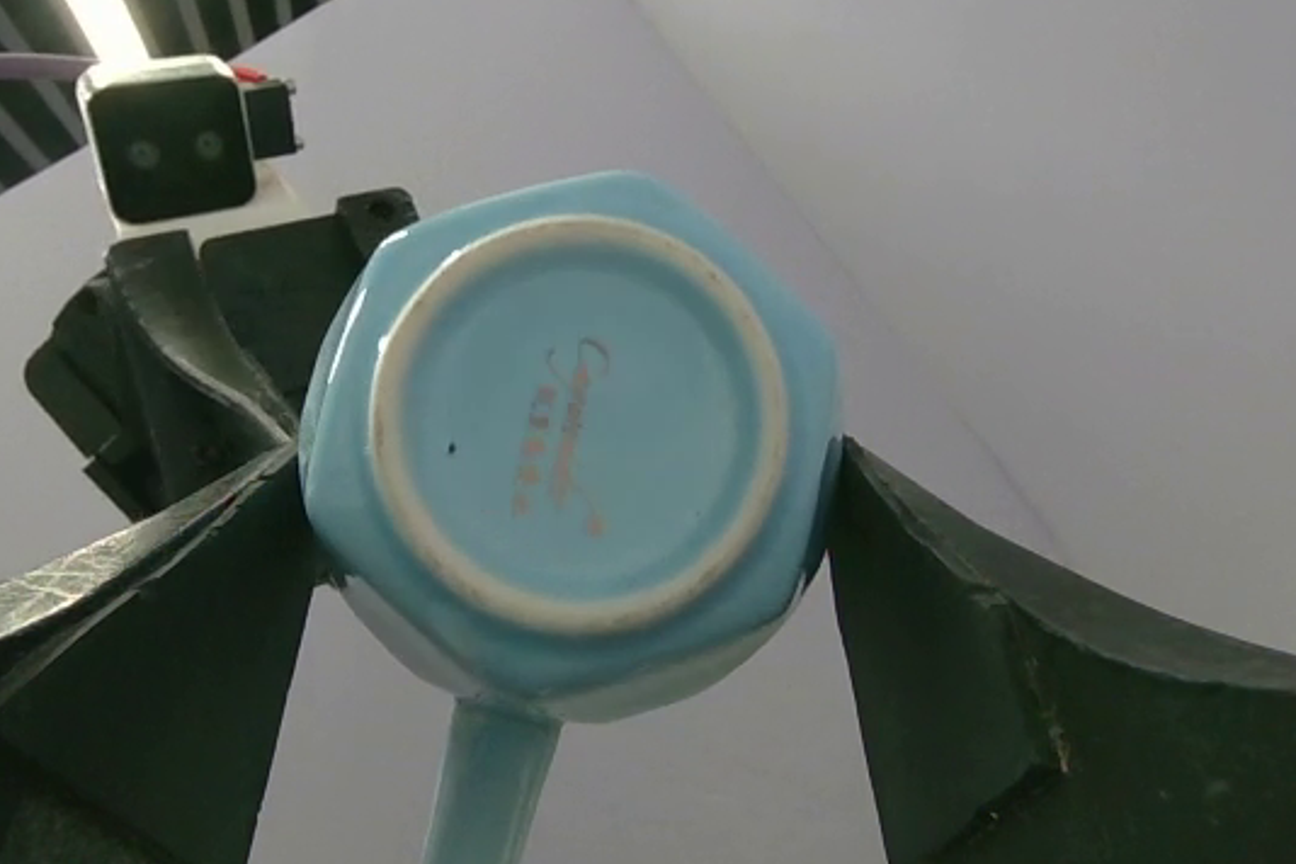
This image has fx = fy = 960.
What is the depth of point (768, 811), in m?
0.739
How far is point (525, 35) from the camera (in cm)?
82.8
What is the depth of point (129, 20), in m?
2.673
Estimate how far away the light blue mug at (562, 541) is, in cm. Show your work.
Actual span ≈ 6.2 cm
Opposite edges: (339, 314), (703, 685)
Span in the image = √((703 - 339)² + (685 - 314)²) = 520 px
Distance from the camera = focal length · actual span / span in the image = 960 · 6.2 / 520 = 11.4 cm
